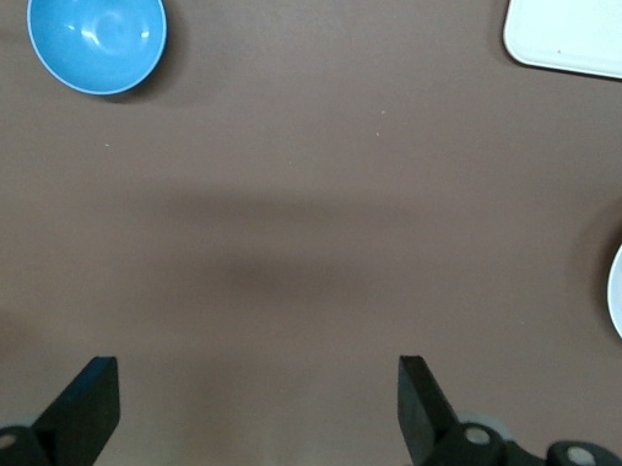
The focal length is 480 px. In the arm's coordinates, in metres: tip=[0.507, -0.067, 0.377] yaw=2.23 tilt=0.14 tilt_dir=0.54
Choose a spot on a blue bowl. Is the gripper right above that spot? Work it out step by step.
Blue bowl: pixel (96, 15)
Going straight down, the gripper lands at: (285, 165)
Offset right in the image ≈ -0.193 m
Offset up in the image ≈ 0.164 m
Image right, in the arm's axes = (cos(yaw), sin(yaw)) = (cos(2.23), sin(2.23)) = (-0.612, 0.790)
Image up, in the arm's axes = (-sin(yaw), cos(yaw)) = (-0.790, -0.612)
Move = offset right × image right + offset up × image up = -0.193 × (-0.612, 0.790) + 0.164 × (-0.790, -0.612) = (-0.011, -0.253) m
New position = tip + move = (0.507, -0.067) + (-0.011, -0.253) = (0.496, -0.320) m
Distance to move = √((-0.011)² + (-0.253)²) = 0.253 m
Lined up (within 0.02 m)? 0.253 ≥ 0.02, so no
